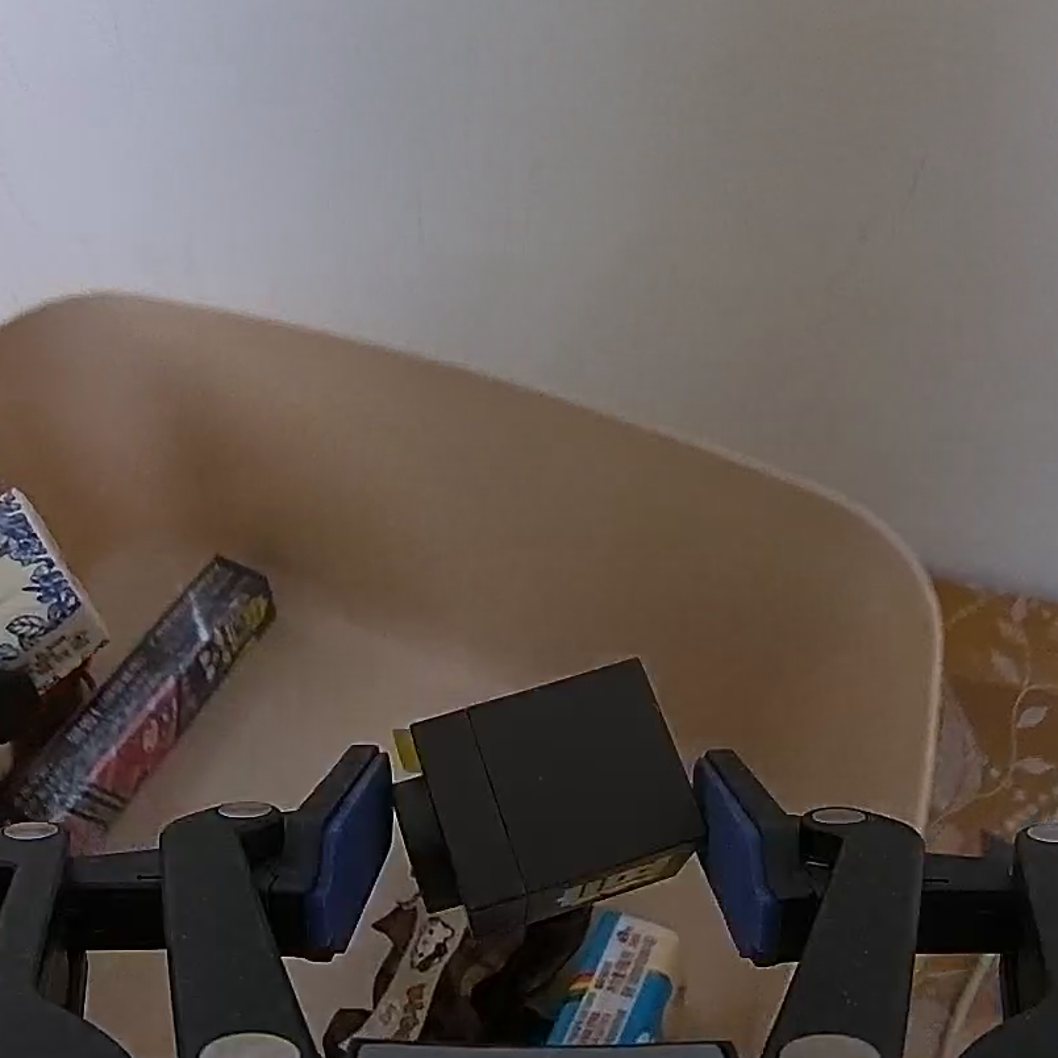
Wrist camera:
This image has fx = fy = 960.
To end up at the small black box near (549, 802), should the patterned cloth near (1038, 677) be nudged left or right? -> Left
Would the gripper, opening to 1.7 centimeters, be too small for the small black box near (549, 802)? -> Yes
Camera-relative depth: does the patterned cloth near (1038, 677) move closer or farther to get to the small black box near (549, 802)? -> Closer
